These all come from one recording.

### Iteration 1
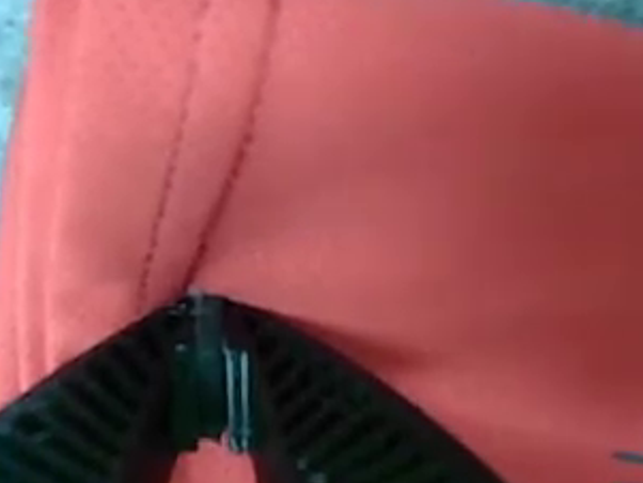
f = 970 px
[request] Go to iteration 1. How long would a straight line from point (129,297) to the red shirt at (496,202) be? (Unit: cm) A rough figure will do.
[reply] 4
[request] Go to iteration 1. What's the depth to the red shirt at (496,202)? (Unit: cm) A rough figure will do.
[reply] 10

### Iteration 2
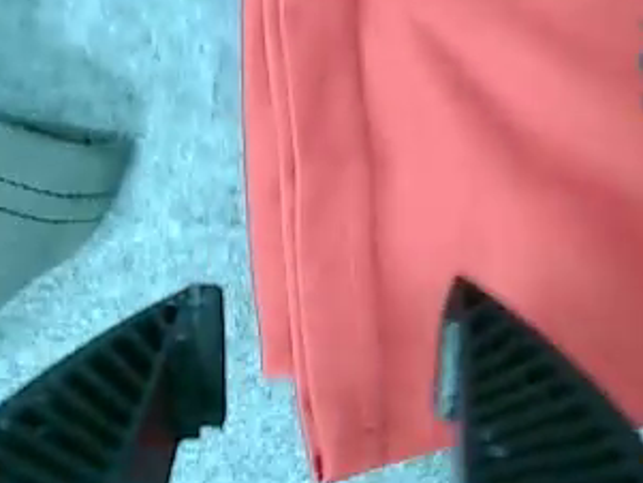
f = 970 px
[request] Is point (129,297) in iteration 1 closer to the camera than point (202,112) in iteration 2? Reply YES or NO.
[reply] YES.
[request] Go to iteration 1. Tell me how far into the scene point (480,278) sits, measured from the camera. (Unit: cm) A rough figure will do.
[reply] 11

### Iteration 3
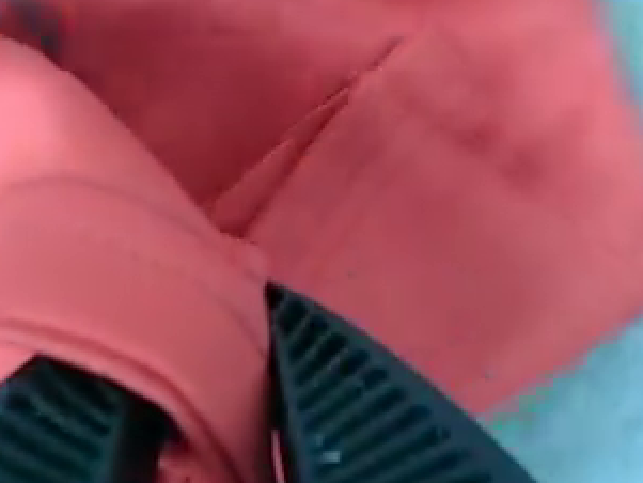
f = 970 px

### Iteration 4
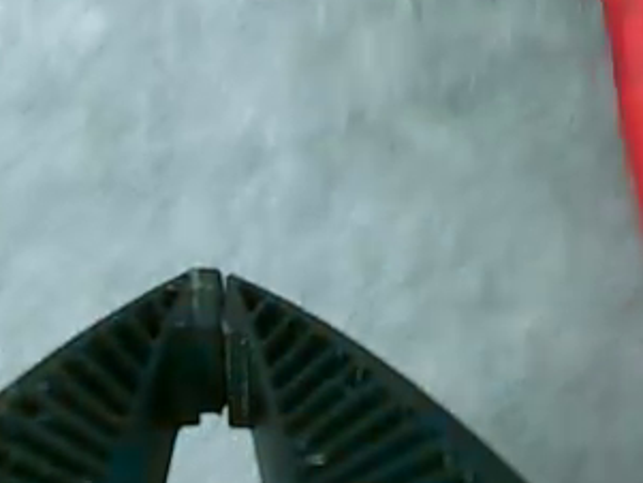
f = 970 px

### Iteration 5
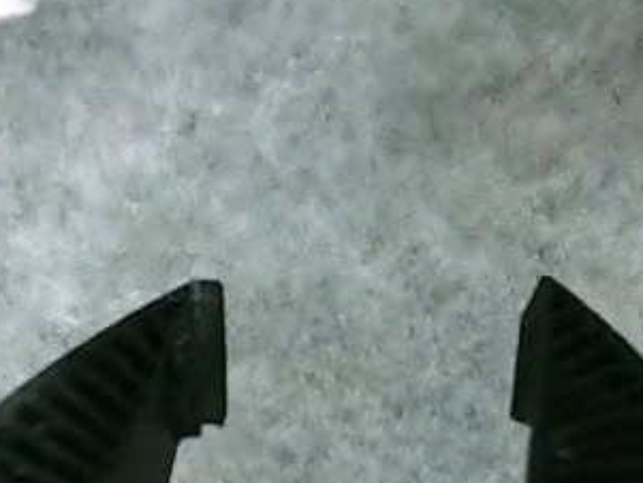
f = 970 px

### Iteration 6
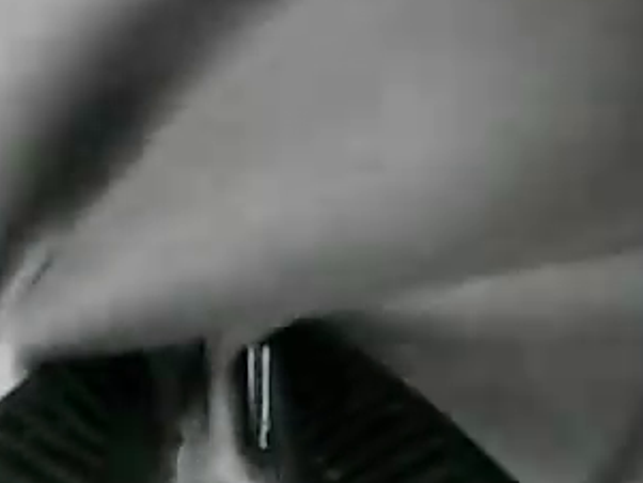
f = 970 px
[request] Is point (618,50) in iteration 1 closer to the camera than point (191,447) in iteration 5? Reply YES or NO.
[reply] YES.
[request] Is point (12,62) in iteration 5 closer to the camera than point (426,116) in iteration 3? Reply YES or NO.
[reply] YES.
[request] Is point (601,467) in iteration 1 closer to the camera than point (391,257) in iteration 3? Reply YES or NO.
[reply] YES.
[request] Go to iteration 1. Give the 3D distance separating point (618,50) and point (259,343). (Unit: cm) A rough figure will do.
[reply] 5
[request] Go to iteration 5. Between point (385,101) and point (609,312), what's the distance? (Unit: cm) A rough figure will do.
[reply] 6
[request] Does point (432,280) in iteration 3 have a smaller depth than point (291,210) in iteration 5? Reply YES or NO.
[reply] NO.
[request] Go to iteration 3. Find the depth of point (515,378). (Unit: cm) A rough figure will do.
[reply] 20
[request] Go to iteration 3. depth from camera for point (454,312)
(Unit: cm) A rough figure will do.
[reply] 20
